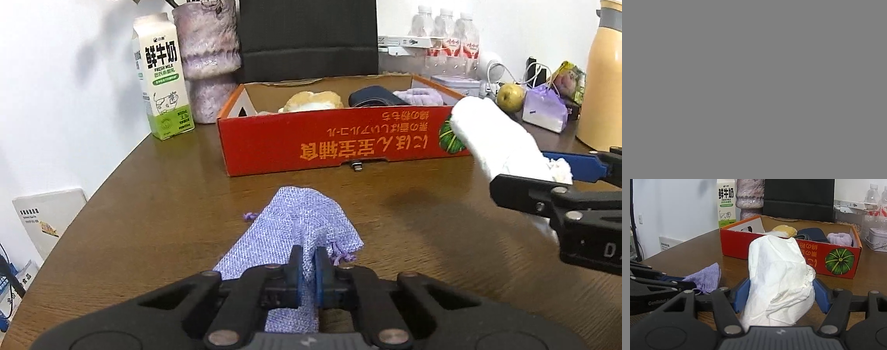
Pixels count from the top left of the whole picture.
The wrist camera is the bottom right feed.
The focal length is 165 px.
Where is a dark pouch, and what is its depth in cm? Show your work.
Location: (812, 233)
Edges: (797, 232), (825, 235)
Size in the image = sqrt((825 - 797)**2 + (235 - 232)**2) = 28 px
Actual size ~ 7.4 cm
Depth = focal length * actual size / size in the image = 165 * 7.4 / 28 = 43.6 cm
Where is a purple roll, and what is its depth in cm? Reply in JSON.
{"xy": [838, 238], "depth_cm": 38.4}
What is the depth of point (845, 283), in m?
0.302
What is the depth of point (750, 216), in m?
0.628
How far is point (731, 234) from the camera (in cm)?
37.8
